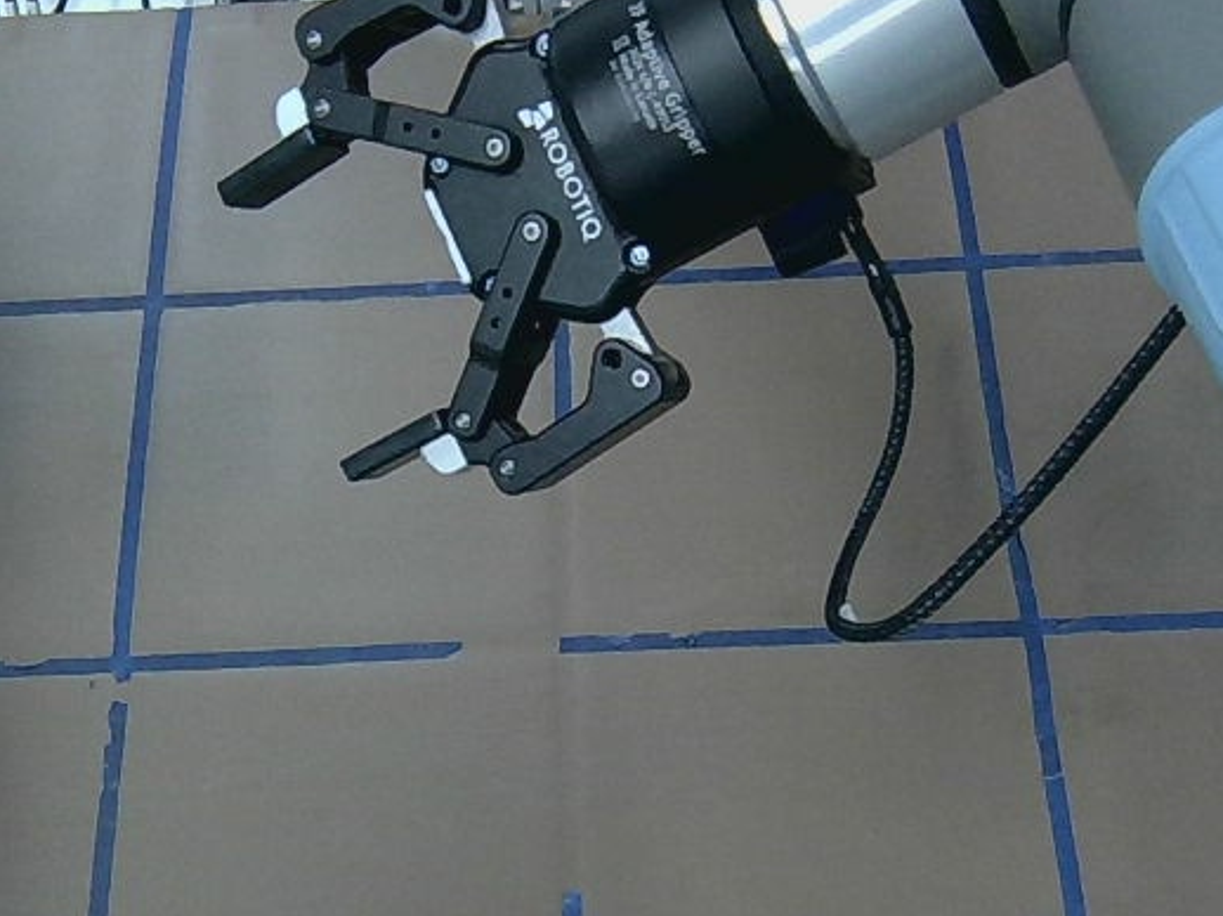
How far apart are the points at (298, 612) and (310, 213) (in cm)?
27.6
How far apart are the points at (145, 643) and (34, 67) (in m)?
0.437
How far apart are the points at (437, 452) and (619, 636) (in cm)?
40.4
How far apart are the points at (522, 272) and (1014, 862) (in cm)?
48.4
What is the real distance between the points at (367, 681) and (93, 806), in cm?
15.7
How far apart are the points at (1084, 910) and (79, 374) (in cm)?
63.7
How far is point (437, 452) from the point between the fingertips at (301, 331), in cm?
6.2
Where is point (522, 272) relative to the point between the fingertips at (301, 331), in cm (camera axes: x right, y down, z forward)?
6.9, -0.6, -4.9
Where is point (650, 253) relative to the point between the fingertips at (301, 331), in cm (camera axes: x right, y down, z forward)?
10.4, -0.9, -6.0
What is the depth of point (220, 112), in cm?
104.8
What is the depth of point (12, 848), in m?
0.856
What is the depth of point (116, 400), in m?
0.962
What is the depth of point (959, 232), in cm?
98.5
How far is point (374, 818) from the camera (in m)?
0.850
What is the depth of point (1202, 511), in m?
0.900
